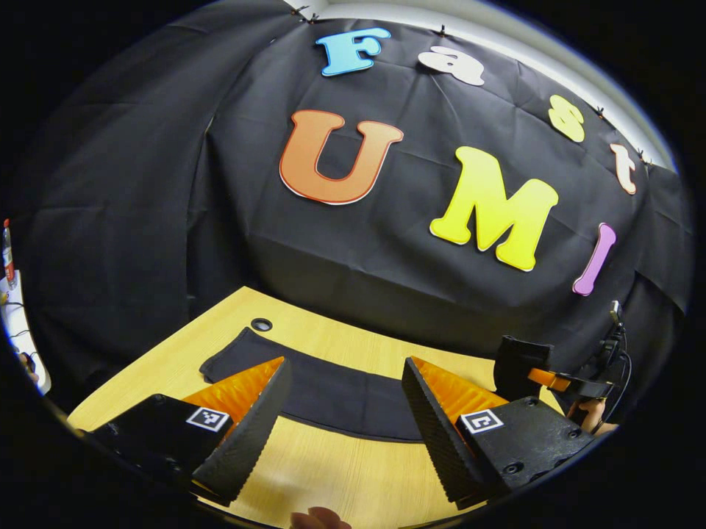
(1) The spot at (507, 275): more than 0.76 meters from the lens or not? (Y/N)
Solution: N
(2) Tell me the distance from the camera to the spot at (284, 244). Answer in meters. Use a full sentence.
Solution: The spot at (284, 244) has a depth from the camera of 0.619 meters.
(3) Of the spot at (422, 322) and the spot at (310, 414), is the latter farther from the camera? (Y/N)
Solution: N
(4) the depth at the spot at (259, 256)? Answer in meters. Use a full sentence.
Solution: Looking through the camera, the spot at (259, 256) is about 0.641 meters away.
